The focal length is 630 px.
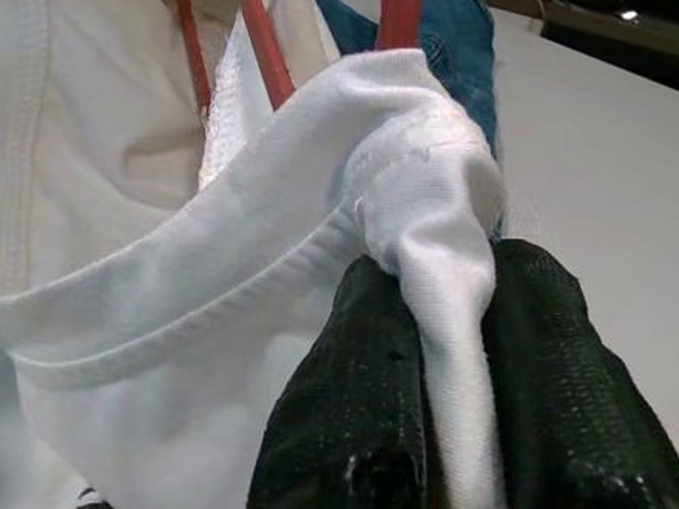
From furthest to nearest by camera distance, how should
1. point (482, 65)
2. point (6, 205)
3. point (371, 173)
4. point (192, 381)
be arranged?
1. point (482, 65)
2. point (6, 205)
3. point (192, 381)
4. point (371, 173)

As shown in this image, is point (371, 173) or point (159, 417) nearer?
point (371, 173)

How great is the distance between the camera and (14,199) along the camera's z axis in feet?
0.56

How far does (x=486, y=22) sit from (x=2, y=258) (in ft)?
1.38

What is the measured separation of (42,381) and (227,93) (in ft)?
0.29

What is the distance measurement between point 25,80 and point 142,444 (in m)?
0.10

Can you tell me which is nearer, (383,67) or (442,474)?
(442,474)

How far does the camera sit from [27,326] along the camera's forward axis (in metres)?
0.15

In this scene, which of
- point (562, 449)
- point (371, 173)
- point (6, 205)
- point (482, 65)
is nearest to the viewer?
point (562, 449)

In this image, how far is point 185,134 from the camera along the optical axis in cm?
20.4

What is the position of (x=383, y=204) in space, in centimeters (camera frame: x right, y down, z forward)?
(0.6, -0.6, 7.9)

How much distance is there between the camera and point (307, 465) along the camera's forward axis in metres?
0.06

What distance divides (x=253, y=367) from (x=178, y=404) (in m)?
0.02

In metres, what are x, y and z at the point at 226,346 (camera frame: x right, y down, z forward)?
(-0.021, 0.017, 0.118)

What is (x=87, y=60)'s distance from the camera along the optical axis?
17.7cm

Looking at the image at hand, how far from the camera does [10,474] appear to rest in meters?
0.18

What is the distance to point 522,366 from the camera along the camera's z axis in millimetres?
64

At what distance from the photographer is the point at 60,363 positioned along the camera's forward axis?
144mm

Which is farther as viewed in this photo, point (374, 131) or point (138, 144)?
point (138, 144)

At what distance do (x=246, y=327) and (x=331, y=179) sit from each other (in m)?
0.03

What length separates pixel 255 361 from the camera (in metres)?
0.12

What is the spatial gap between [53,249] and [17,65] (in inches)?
1.92

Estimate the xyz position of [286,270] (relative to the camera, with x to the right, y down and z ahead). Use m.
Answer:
(-0.009, 0.003, 0.105)
